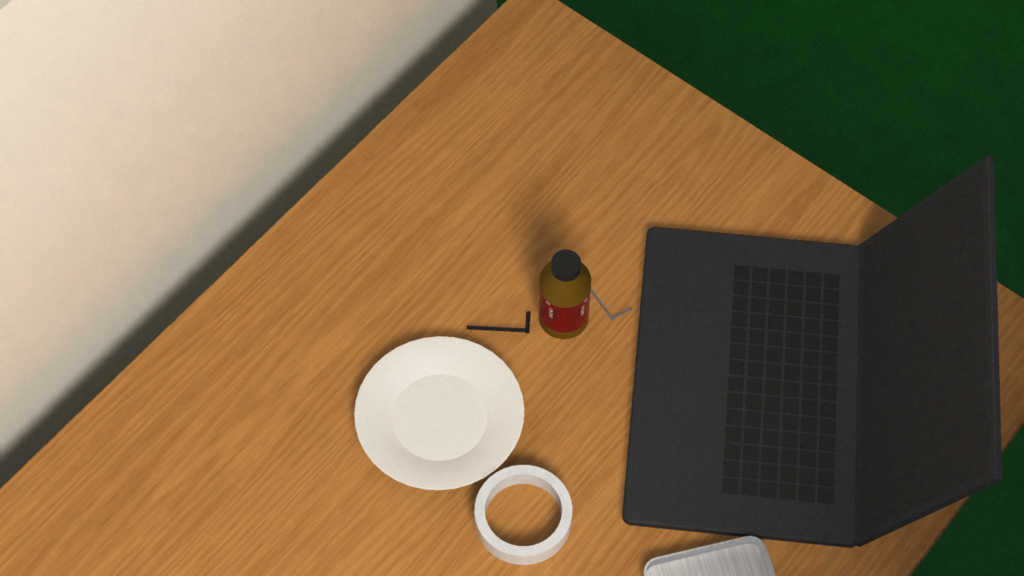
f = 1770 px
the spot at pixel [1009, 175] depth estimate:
2.99m
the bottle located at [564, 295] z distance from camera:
1.79m
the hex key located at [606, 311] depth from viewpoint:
1.87m
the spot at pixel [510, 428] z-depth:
1.79m
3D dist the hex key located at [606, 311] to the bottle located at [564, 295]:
0.10m
